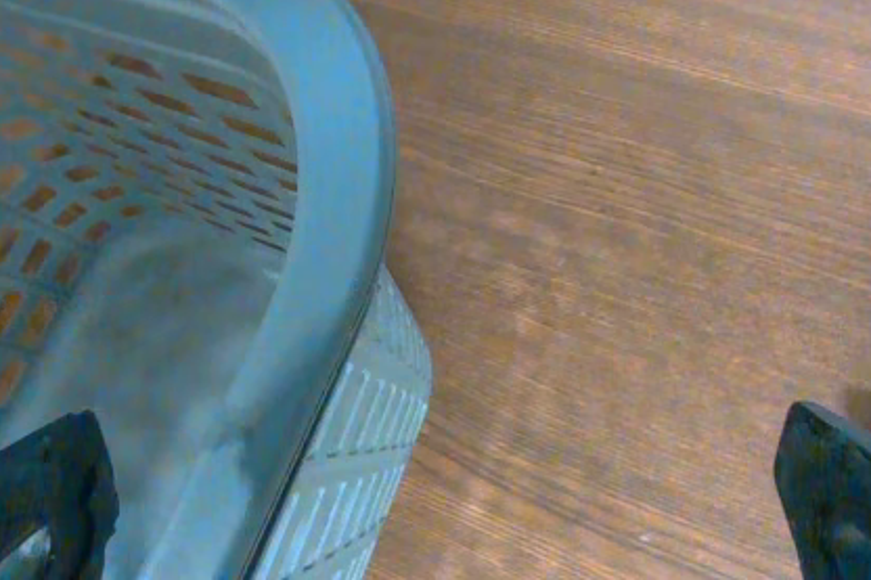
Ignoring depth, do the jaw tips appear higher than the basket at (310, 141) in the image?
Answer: no
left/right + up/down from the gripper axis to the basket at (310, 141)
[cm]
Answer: left by 2.7 centimetres and up by 2.4 centimetres
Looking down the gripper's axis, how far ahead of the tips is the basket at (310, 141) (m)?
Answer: 0.055 metres
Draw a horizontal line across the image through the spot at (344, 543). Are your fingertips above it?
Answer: yes
